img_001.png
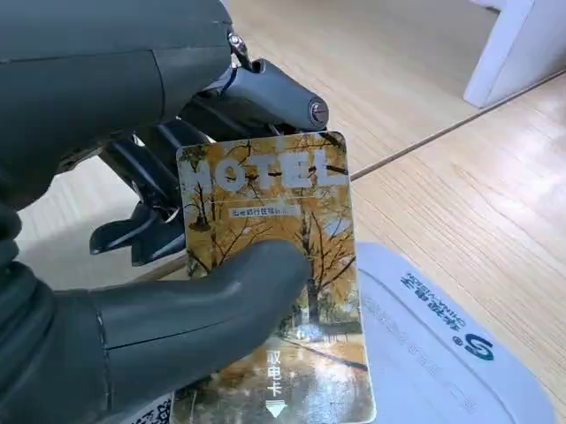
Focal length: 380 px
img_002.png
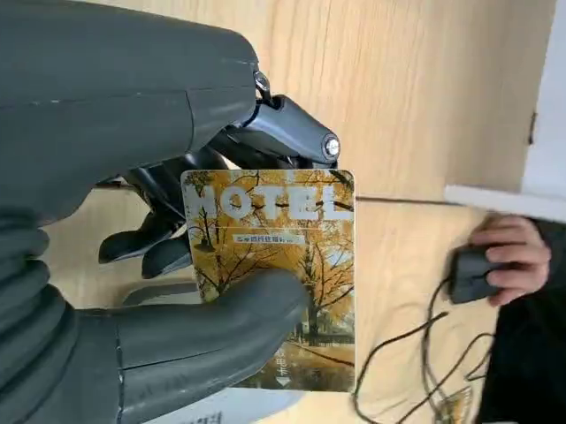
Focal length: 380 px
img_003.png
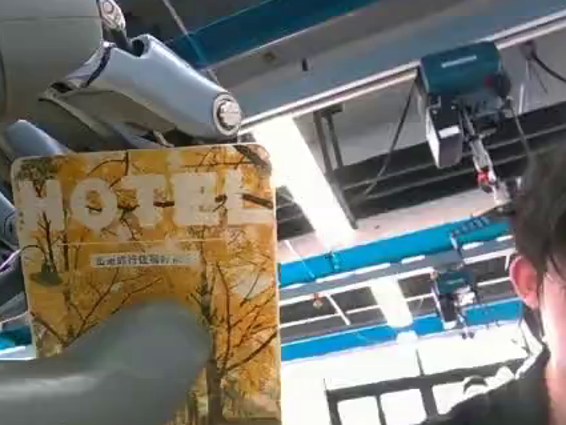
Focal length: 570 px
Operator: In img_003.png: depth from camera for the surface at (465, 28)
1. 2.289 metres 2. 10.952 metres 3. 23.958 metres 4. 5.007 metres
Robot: 1
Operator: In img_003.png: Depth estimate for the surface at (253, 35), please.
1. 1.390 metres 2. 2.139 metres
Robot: 2
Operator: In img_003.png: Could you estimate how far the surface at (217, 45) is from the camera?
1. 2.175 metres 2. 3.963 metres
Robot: 1
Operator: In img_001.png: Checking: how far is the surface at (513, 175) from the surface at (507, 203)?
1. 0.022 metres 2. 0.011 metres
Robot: 1
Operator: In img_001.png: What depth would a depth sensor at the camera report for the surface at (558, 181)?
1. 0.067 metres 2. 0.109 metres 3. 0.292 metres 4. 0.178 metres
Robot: 4
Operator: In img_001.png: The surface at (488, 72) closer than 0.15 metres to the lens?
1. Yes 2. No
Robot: 2
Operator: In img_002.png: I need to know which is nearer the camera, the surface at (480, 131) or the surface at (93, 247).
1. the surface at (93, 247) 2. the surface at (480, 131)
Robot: 1
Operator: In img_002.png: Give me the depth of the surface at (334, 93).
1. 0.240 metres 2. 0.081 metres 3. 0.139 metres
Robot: 1
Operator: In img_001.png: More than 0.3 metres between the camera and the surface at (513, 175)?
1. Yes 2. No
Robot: 2
